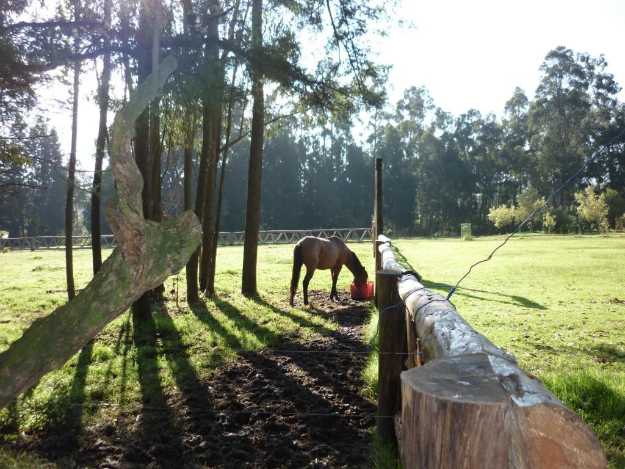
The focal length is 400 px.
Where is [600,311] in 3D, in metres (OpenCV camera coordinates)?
(4.45, 1.19, 6.20)

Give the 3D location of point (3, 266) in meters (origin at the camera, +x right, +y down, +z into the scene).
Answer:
(-10.69, 1.11, 13.90)

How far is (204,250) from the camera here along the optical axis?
25.3ft

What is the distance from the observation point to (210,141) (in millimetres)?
7086

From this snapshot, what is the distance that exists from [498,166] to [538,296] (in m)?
39.4

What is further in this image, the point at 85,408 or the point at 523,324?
the point at 523,324

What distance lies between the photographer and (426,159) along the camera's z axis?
44.4 m

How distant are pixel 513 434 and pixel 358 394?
10.2 ft

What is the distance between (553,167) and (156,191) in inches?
1669

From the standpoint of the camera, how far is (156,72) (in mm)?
2260

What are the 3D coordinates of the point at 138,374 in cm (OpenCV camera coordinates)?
(-182, 146, 418)

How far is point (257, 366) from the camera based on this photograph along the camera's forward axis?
4.43 m

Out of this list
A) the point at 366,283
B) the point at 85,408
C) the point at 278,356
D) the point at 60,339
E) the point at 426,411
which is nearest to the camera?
the point at 426,411

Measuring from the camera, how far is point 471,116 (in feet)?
145

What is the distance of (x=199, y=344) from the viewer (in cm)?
518

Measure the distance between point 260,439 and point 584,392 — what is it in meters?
2.59

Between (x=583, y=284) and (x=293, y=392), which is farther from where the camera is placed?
(x=583, y=284)

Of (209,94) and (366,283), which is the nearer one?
(209,94)

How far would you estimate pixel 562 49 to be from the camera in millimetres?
40281

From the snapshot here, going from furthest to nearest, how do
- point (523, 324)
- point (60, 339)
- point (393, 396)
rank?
1. point (523, 324)
2. point (393, 396)
3. point (60, 339)

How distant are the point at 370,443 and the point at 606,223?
33.3 meters

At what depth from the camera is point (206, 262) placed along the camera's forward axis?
7.94 m

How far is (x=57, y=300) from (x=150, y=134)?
148 inches
